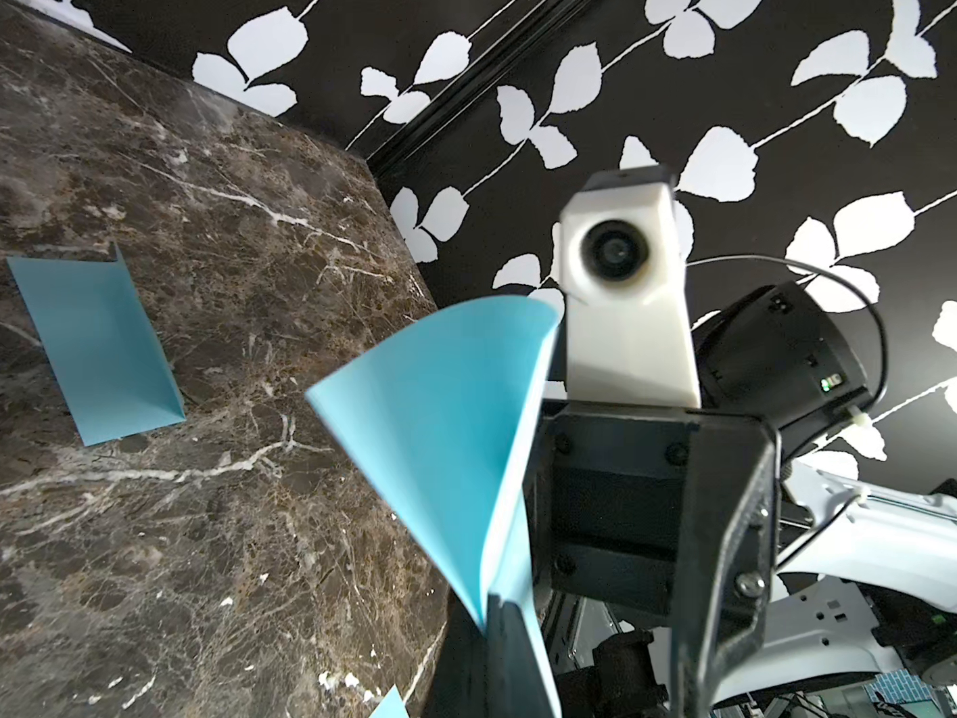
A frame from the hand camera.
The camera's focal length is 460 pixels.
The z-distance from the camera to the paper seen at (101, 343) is 296 mm.
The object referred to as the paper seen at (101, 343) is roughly 118 mm long.
